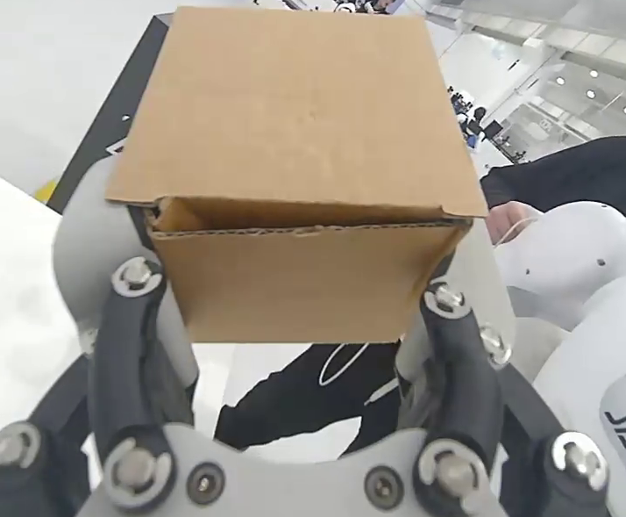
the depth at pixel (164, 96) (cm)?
10.2 cm or so.
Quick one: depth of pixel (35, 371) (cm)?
It's 54.3 cm away.
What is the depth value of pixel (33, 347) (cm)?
55.8 cm, roughly.
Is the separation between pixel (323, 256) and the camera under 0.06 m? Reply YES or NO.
NO
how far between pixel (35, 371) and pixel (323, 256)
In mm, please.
About 589 mm.
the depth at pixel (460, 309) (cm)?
It's about 9.1 cm away.
